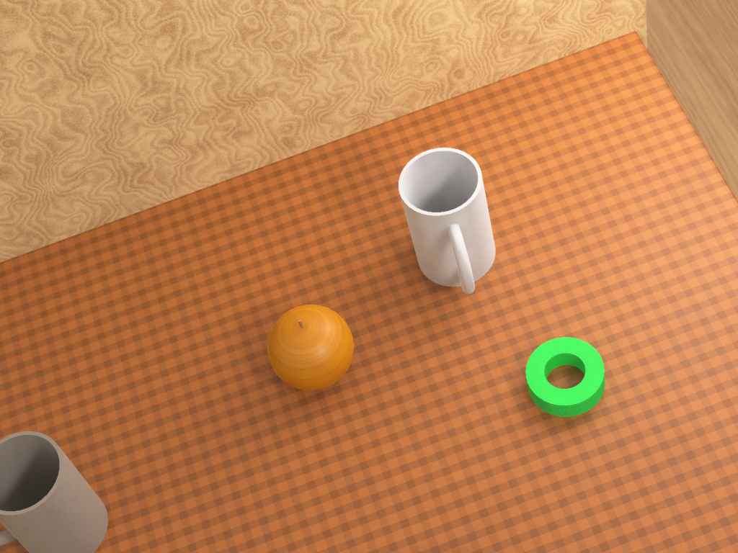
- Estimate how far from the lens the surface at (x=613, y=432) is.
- 44.3 in
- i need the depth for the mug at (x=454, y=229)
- 45.0 in
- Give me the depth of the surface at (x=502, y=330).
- 46.9 in
